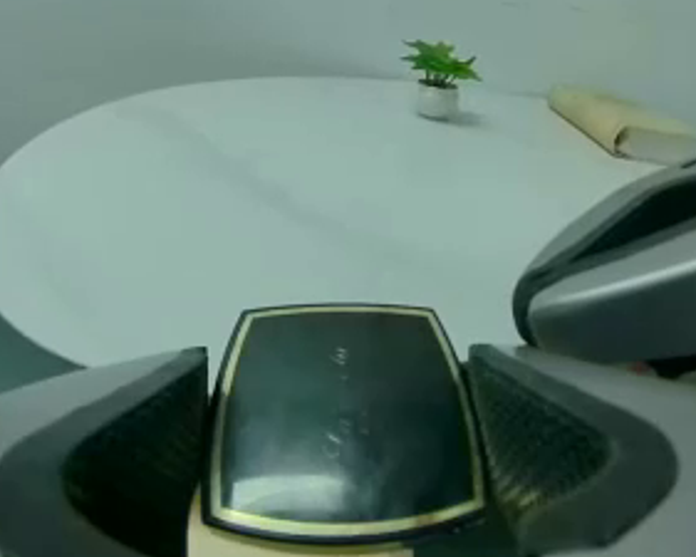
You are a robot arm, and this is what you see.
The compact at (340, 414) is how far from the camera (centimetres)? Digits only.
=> 10.1
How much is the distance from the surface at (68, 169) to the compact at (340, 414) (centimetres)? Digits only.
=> 34.2
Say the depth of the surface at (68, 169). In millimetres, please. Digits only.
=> 287
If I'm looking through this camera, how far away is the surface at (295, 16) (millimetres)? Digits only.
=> 543
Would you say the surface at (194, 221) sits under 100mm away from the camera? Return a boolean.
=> false
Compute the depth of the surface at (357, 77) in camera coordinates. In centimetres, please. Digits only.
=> 61.4
